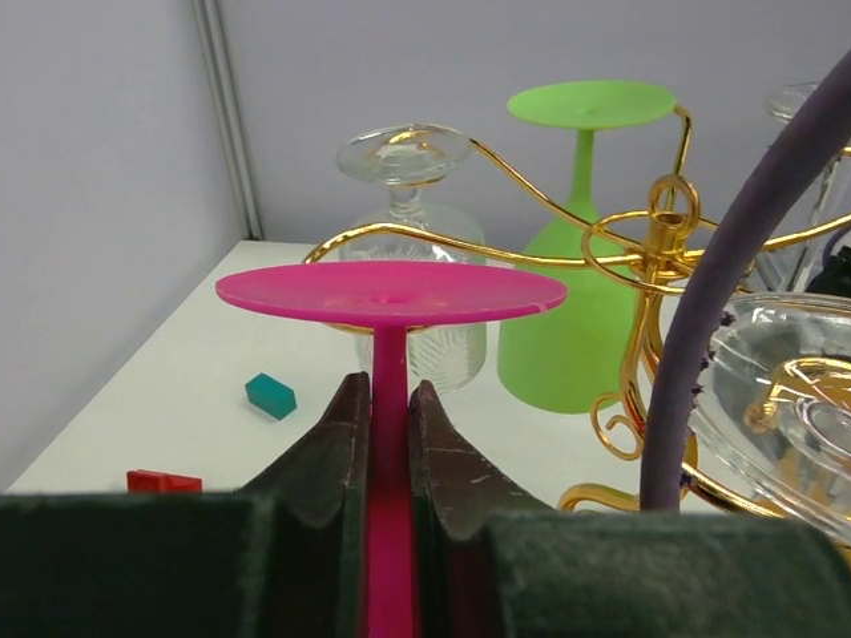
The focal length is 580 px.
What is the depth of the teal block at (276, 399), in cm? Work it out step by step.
Actual size ≈ 5.8 cm
Opposite edges: (248, 382), (293, 410)
Apparent size = √((293 - 248)² + (410 - 382)²) = 53 px
Distance = focal length · actual size / apparent size = 580 · 5.8 / 53 = 63.5 cm
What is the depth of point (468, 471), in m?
0.086
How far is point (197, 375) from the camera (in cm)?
66.5
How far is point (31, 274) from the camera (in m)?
0.568
